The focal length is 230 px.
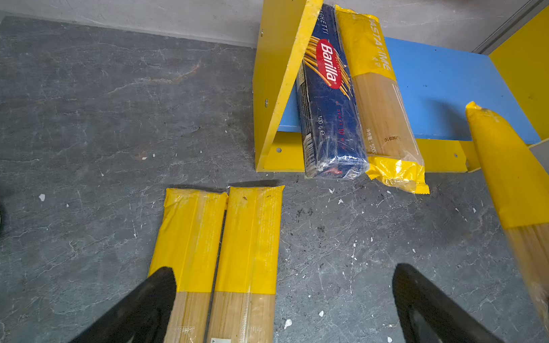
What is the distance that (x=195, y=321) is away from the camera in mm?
294

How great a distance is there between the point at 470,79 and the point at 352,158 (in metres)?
0.372

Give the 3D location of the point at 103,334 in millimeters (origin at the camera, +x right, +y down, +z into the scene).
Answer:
(-45, 40, 66)

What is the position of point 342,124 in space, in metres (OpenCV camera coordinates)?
(0.076, -0.049, 0.244)

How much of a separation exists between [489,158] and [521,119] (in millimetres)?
225

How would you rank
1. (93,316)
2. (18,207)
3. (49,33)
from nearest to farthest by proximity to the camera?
1. (93,316)
2. (18,207)
3. (49,33)

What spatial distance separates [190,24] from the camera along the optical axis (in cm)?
48.5

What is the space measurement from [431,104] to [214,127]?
37.7 centimetres

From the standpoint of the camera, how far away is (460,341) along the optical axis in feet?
0.207

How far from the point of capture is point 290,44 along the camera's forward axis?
182 mm

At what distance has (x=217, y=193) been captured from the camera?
379 millimetres

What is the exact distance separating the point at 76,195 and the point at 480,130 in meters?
0.575

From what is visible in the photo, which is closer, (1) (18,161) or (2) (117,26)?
(1) (18,161)

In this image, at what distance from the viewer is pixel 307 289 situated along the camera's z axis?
1.166ft

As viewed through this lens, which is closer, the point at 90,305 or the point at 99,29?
the point at 90,305

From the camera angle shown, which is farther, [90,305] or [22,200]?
[22,200]

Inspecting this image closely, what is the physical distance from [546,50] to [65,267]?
2.675 feet

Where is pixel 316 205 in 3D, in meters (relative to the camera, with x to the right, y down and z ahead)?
(0.077, 0.055, 0.407)

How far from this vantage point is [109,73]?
419mm

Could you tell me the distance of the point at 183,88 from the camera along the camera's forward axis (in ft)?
1.438

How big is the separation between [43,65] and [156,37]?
0.191 metres

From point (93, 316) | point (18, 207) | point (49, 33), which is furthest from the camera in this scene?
point (49, 33)

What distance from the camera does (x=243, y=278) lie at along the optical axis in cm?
32.1
